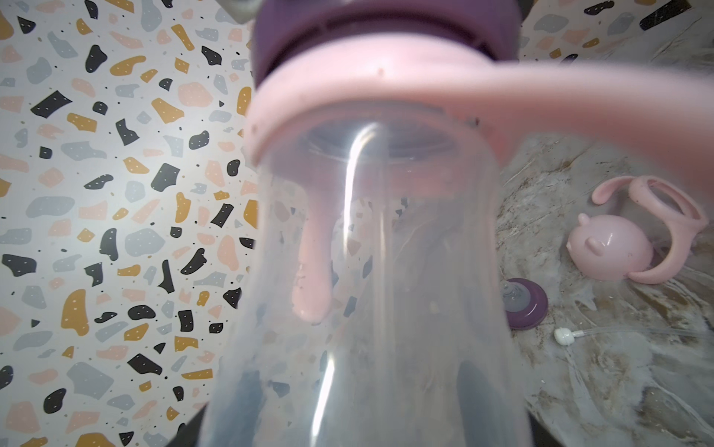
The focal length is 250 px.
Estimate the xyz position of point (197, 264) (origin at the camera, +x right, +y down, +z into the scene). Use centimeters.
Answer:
(-33.1, 6.2, 53.1)

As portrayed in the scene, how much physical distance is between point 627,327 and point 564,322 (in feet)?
0.18

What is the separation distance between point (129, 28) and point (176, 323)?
55.0 cm

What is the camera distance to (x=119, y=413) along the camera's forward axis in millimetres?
472

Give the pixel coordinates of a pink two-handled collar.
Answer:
(348, 88)

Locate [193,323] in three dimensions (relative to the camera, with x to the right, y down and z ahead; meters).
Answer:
(-0.338, 0.179, 0.528)

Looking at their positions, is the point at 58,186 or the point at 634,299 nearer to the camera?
the point at 634,299

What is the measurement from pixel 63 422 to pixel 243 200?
18.89 inches

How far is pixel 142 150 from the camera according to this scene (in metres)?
0.49

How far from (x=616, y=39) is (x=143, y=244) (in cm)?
102.4

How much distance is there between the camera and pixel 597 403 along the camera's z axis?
0.805ft

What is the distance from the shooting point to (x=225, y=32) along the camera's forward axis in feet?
1.82

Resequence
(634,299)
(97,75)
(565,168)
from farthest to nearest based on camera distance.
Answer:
(97,75) → (565,168) → (634,299)

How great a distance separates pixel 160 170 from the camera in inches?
19.77

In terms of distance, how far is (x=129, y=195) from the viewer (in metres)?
0.48

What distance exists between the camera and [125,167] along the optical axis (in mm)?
478

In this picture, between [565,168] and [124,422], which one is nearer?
[565,168]

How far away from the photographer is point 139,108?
48.8cm
